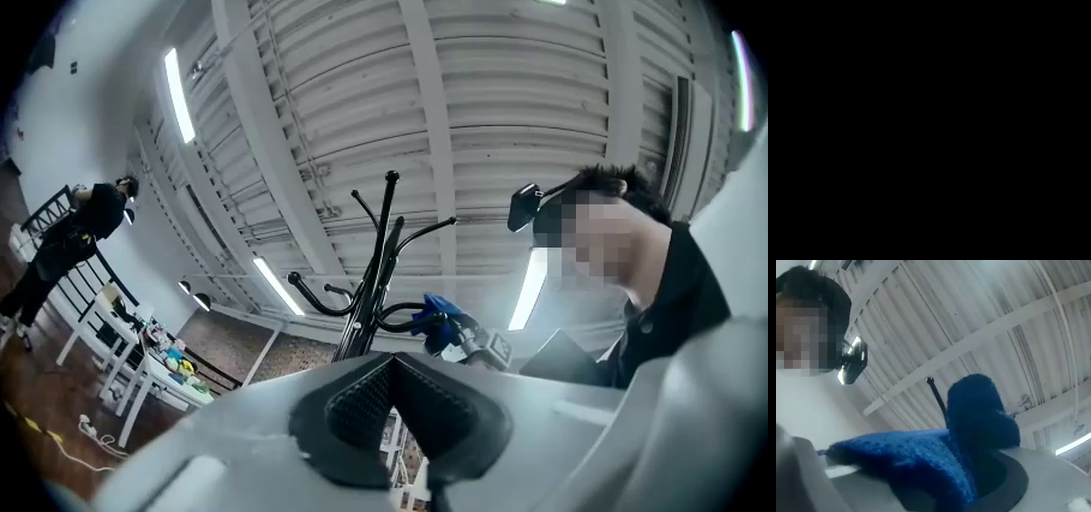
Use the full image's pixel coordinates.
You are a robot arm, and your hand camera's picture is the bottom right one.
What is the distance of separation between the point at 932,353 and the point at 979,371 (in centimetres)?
77.3

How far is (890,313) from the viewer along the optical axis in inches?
64.08

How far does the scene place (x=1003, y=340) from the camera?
1.20 m

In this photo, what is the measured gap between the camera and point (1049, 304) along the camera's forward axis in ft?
1.97

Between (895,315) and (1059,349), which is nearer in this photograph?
(1059,349)

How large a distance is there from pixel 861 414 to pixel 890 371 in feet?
5.23

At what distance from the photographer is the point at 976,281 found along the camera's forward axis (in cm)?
99.2

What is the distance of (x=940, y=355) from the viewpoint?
1.38 meters

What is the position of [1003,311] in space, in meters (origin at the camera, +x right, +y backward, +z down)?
(0.830, -1.038, -0.950)

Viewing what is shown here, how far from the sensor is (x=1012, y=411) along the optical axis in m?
1.64

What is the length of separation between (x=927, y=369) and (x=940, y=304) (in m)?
0.91

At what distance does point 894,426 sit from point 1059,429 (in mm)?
4185

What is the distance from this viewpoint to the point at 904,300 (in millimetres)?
1442

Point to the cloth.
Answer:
(961,444)

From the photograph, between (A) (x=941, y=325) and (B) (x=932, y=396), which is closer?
(A) (x=941, y=325)

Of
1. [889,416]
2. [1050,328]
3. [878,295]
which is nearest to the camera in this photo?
[1050,328]

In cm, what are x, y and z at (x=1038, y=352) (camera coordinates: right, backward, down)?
(142.9, -105.8, -46.2)

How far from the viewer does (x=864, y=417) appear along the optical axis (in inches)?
111.10
